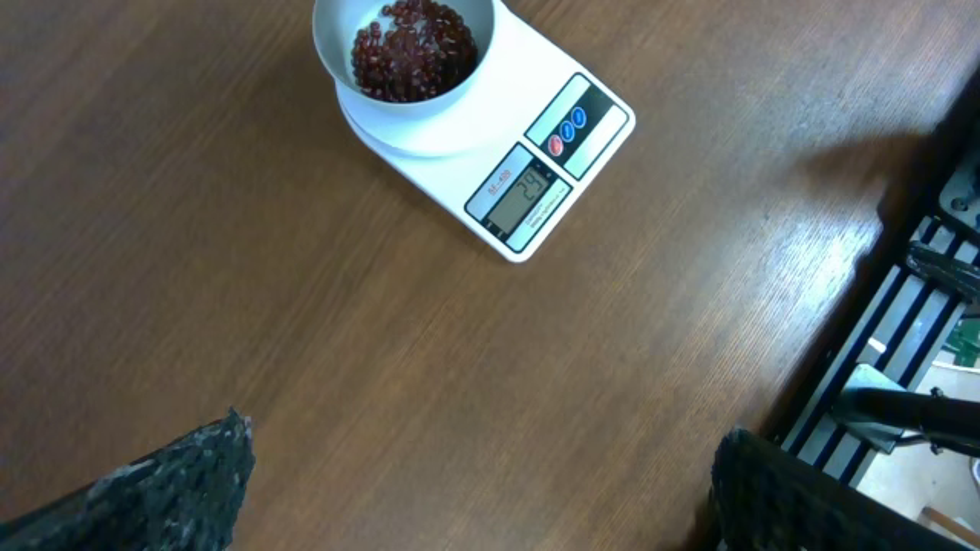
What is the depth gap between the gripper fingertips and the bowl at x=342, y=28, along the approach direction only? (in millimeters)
About 320 millimeters.
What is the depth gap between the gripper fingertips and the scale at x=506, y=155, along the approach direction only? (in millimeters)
About 308 millimeters.
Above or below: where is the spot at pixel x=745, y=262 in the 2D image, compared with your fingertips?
Above.
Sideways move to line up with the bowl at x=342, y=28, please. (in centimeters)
Left: 10.5 centimeters.
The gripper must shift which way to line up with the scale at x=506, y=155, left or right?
Right.
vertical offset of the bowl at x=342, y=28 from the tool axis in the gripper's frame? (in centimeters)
Up: 7.6 centimeters.
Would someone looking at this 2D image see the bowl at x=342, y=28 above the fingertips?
Yes.
